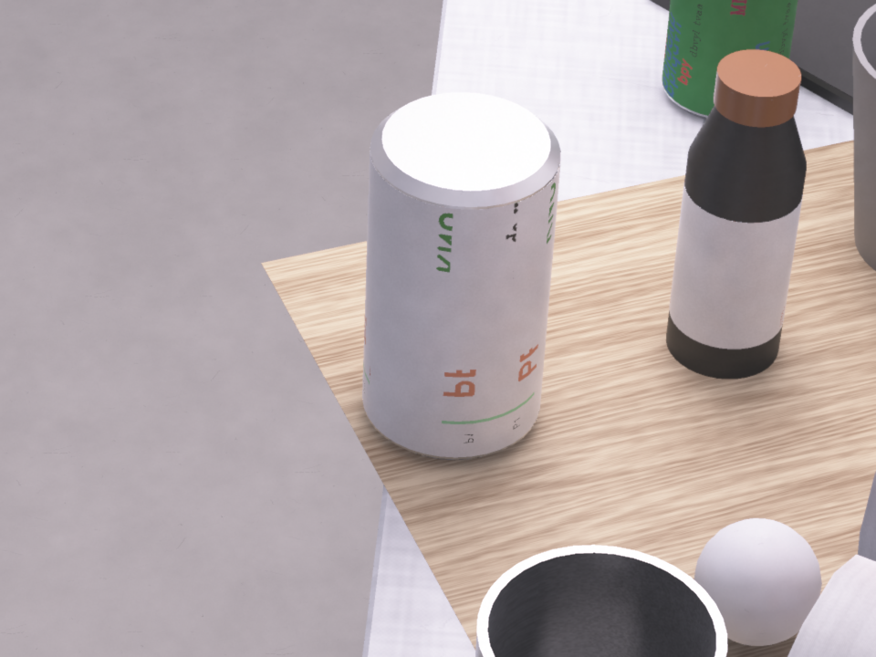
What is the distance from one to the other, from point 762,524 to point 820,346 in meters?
0.157

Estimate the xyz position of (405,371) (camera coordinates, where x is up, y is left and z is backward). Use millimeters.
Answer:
(-15, 12, -981)

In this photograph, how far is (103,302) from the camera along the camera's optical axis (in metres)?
2.150

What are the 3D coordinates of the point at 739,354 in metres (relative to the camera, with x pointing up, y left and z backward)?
(-0.010, -0.113, -1.040)

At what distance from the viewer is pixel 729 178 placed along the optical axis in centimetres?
99.2

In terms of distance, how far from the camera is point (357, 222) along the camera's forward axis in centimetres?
224.3

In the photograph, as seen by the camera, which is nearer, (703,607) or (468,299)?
(703,607)

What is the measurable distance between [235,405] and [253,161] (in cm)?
31.1

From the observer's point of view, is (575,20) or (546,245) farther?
(575,20)

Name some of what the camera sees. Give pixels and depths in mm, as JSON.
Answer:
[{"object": "bottle", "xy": [738, 221], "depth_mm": 1001}, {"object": "ball", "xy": [760, 580], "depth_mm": 912}]

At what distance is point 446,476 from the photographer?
99.9 centimetres

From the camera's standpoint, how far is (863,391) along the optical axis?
1.046 metres

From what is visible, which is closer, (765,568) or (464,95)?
(765,568)

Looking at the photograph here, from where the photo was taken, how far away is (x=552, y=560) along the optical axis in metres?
0.838

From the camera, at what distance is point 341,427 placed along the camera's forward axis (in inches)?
80.63

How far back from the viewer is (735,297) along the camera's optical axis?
1.023m

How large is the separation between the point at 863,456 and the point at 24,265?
1.265 meters

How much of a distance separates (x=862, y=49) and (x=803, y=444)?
0.163 meters
